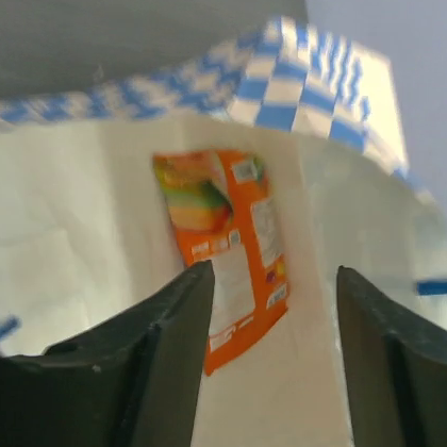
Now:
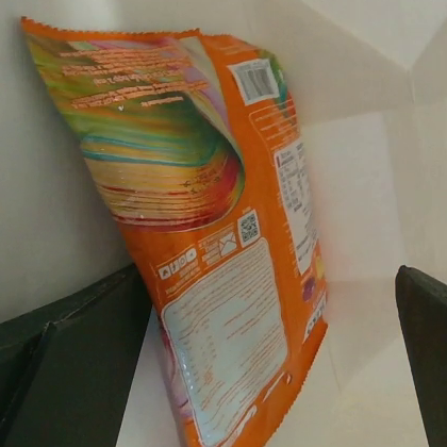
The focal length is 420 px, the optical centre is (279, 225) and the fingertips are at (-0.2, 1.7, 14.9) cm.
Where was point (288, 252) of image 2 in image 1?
[257, 253]
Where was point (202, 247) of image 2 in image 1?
[211, 243]
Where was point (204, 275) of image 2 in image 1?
[212, 255]
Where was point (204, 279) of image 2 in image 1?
[212, 257]
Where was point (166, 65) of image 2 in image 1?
[202, 166]
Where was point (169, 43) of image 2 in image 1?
[204, 156]
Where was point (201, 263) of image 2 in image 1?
[210, 250]
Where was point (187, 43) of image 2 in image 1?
[212, 156]
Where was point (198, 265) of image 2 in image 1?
[209, 250]
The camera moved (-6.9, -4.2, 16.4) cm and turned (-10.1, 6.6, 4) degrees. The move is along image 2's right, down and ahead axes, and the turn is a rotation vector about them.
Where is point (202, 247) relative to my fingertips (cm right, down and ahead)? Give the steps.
Match in image 1: (211, 243)
Lens distortion: small
Without the rotation = (211, 243) rotated by (10.1, -6.6, -4) degrees = (158, 175)
Disparity in y = 175 - 247 = -72 px
Pixels from centre = 175 - 225 = -50 px
Depth = (focal length * move down - pixels from centre * move ahead) / disparity = (420 * (-4.2) - (-50) * 16.4) / (-72) = (-1764 - (-820)) / (-72) = -944 / (-72) = 13.1 cm
Right of the camera = (x - centre x) * depth / focal length = (202 - 279) * 13.1 / 420 = -2.4 cm
Down from the camera = (y - centre y) * depth / focal length = (247 - 225) * 13.1 / 420 = 0.7 cm
Offset = (right, down, depth) - fingertips = (-2.4, 0.7, 13.1) - (-0.2, 1.7, 14.9) = (-2.2, -1.0, -1.8) cm
Is that point where the fingertips would close? no
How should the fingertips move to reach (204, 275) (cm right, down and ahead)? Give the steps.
Match in image 1: (212, 255)
Lens distortion: small
Without the rotation = (212, 255) rotated by (10.1, -6.6, -4) degrees = (161, 187)
Disparity in y = 187 - 275 = -88 px
Pixels from centre = 187 - 225 = -38 px
Depth = (focal length * move down - pixels from centre * move ahead) / disparity = (420 * (-4.2) - (-38) * 16.4) / (-88) = (-1764 - (-623.2)) / (-88) = -1140.8 / (-88) = 13.0 cm
Right of the camera = (x - centre x) * depth / focal length = (204 - 279) * 13.0 / 420 = -2.3 cm
Down from the camera = (y - centre y) * depth / focal length = (275 - 225) * 13.0 / 420 = 1.5 cm
Offset = (right, down, depth) - fingertips = (-2.3, 1.5, 13.0) - (-0.2, 1.7, 14.9) = (-2.1, -0.2, -1.9) cm
Is that point where the fingertips would close? maybe
